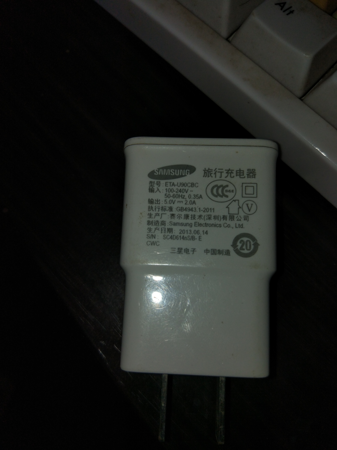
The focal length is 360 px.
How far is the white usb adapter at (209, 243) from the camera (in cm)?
8.6
